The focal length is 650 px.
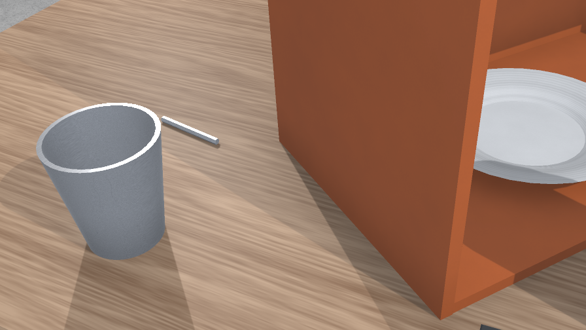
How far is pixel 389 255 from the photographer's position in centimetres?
38.4

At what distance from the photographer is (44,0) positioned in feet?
8.929

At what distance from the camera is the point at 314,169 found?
0.447 m

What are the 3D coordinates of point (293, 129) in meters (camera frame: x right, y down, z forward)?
(0.001, -0.025, 0.458)

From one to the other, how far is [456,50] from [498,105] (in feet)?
0.809

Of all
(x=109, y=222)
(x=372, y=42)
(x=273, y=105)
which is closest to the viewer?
(x=372, y=42)

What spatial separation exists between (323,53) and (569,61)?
0.277m

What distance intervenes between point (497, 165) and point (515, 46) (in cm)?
18.0

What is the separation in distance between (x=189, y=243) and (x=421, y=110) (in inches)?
7.11

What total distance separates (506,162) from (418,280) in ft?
0.409

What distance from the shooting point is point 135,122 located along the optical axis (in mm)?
403

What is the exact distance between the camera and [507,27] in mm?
544

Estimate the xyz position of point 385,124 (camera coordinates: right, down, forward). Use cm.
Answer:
(4.8, -2.1, 33.8)

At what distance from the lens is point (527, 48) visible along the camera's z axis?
569 millimetres

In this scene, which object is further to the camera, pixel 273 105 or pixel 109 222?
pixel 273 105

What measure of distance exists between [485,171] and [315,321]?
14.9cm

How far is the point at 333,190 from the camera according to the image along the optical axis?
43.0 cm

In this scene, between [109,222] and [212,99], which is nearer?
[109,222]

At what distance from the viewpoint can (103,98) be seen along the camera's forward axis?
55.9 centimetres

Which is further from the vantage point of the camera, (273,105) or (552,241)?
(273,105)

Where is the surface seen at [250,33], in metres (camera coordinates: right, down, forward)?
(-0.042, -0.130, 0.644)

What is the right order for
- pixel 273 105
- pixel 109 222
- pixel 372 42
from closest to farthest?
pixel 372 42, pixel 109 222, pixel 273 105

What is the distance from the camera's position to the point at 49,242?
0.418 m
